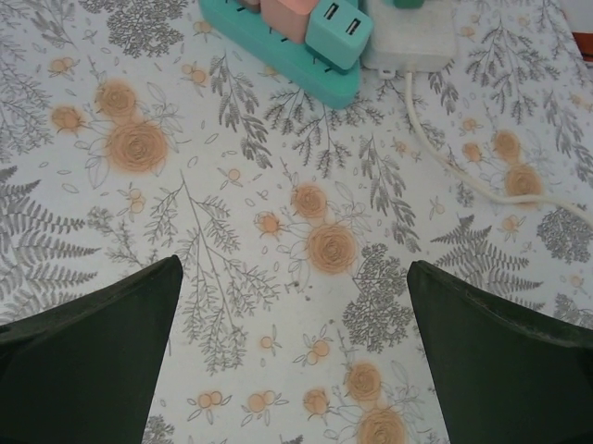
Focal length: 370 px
Moving the power strip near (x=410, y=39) away from the photo's centre by pulling: which side is the puller on, right or left? right
After a vertical flip (top swapped with bottom), which half of the image would the power strip be in, left or right? right
